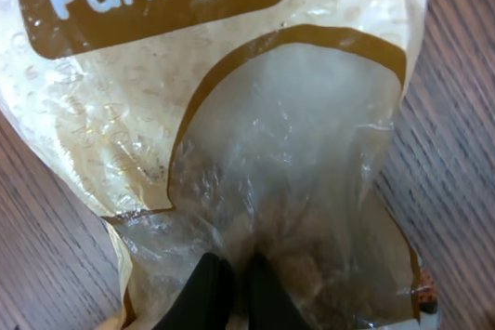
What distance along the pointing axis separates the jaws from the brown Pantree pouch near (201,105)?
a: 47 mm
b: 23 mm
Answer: a
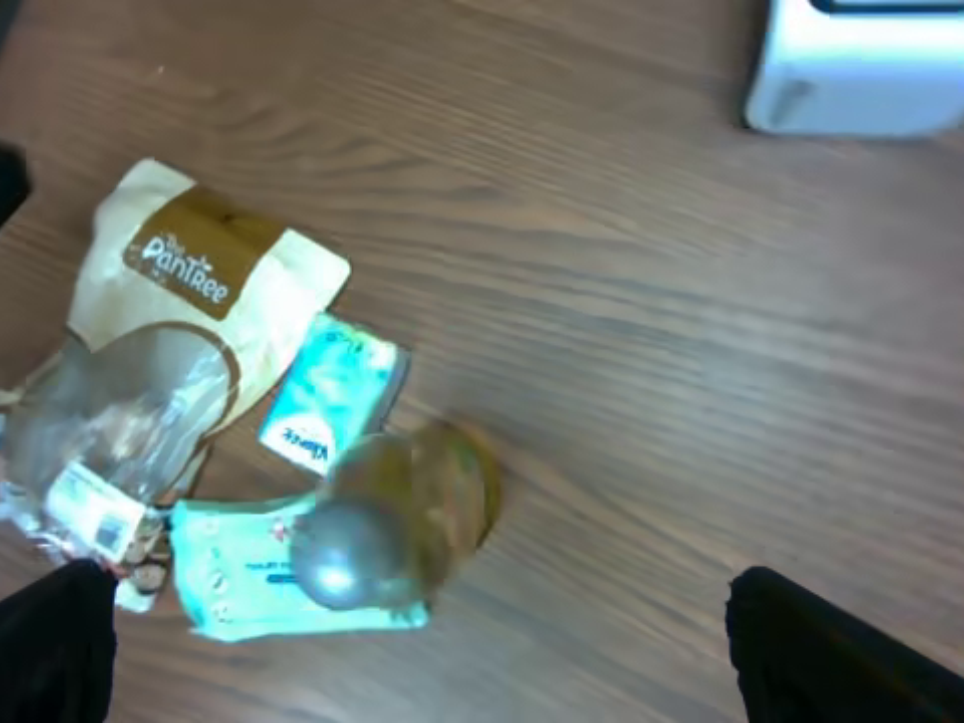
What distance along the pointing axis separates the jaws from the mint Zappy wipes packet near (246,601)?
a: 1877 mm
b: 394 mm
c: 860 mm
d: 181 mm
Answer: d
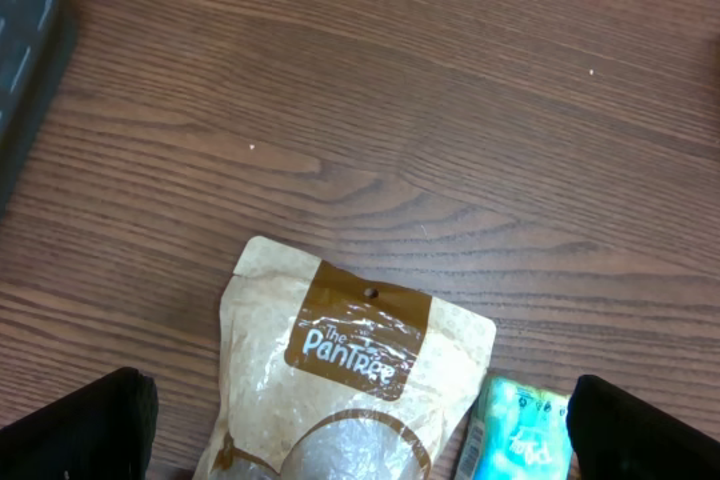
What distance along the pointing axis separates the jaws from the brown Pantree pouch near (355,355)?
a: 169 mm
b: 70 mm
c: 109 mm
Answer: c
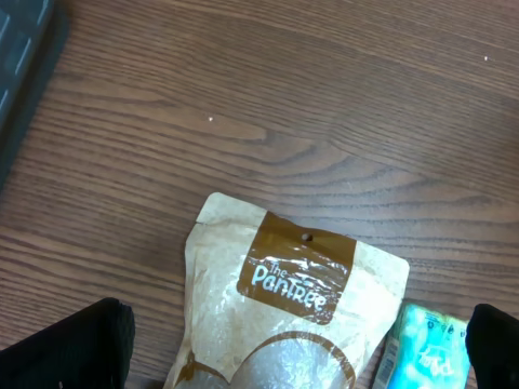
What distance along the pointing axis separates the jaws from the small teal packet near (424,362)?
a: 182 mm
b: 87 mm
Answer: b
